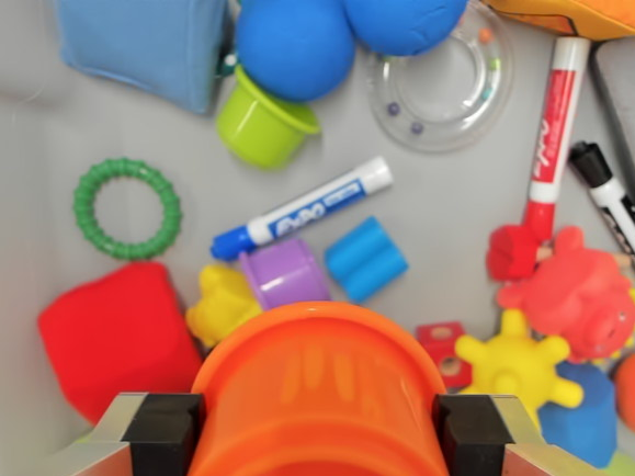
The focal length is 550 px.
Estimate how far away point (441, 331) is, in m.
0.369
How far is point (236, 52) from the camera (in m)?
0.319
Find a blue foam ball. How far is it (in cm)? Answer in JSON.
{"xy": [295, 44], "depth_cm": 27.1}
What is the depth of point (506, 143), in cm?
34.7
